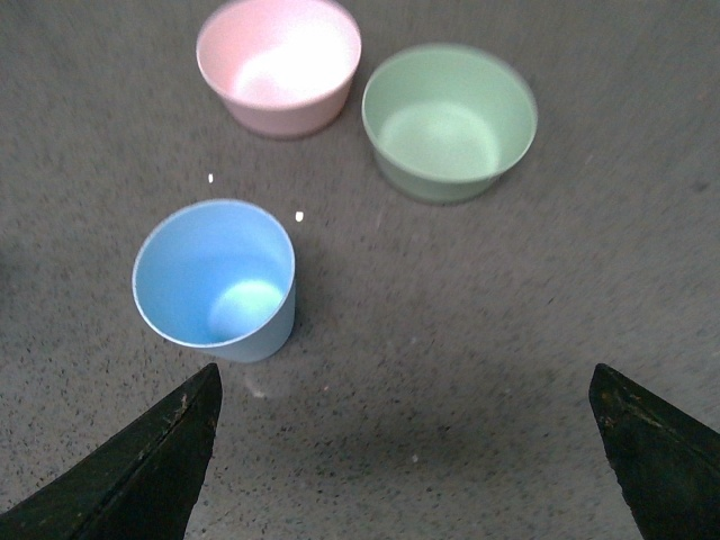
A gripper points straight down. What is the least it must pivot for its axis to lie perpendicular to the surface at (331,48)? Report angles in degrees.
55
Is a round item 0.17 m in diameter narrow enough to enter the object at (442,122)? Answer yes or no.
No.
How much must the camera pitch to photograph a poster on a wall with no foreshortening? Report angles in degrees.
65
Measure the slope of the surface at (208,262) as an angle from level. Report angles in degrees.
83
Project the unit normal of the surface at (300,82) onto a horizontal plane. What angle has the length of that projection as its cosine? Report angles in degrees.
85
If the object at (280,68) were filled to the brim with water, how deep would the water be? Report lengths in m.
0.04
